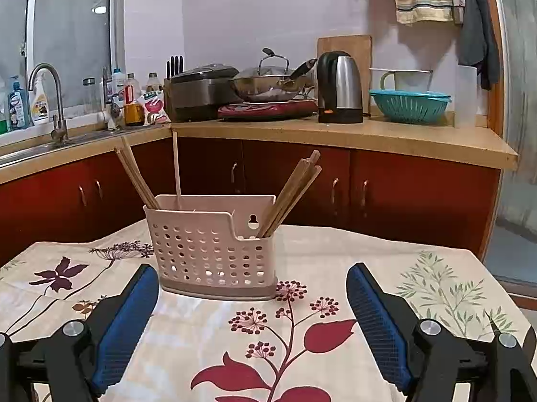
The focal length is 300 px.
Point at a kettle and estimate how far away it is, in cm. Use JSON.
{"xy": [339, 87], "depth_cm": 82.6}
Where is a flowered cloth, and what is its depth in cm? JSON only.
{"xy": [272, 396], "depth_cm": 25.9}
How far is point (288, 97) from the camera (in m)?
1.075
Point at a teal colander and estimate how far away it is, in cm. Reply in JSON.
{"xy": [403, 106], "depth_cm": 84.0}
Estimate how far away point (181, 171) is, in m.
1.161
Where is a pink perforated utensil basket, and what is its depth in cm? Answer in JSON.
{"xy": [209, 251], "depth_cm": 40.1}
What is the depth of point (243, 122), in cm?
103.7
